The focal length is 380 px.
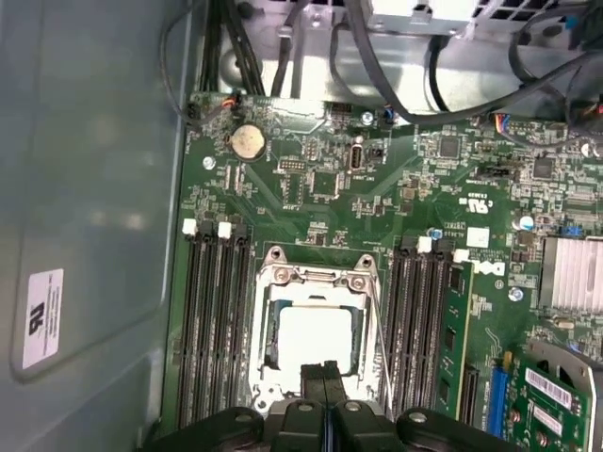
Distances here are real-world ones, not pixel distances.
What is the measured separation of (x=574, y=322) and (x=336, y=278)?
5.80 inches

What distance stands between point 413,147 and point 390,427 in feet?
0.567

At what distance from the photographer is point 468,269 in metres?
0.199

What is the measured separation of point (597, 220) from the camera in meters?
0.226

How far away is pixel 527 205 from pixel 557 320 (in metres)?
0.072

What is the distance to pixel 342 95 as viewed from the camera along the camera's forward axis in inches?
9.51

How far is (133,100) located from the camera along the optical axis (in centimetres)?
16.9

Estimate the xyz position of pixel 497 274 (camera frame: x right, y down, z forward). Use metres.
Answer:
(0.121, 0.027, 0.227)

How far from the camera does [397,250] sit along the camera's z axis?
22.5cm

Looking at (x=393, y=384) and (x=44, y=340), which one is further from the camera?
(x=393, y=384)

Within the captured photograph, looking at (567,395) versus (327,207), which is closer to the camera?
(567,395)

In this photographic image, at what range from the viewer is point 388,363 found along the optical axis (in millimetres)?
227

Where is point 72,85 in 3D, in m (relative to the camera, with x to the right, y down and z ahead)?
(-0.078, -0.049, 0.126)

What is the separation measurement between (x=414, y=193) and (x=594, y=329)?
0.138 m

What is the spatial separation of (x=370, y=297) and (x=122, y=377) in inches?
5.56

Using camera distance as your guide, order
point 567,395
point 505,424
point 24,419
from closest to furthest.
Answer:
point 24,419
point 567,395
point 505,424

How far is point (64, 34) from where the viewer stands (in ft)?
0.396

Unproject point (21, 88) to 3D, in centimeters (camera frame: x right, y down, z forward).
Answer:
(-7.9, -4.0, 10.4)

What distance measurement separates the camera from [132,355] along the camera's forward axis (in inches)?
7.58

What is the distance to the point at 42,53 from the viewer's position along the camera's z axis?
4.39 inches

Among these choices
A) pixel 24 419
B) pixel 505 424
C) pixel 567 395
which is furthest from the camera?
pixel 505 424

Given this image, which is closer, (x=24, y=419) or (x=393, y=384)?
(x=24, y=419)

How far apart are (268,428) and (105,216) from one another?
10.7 cm
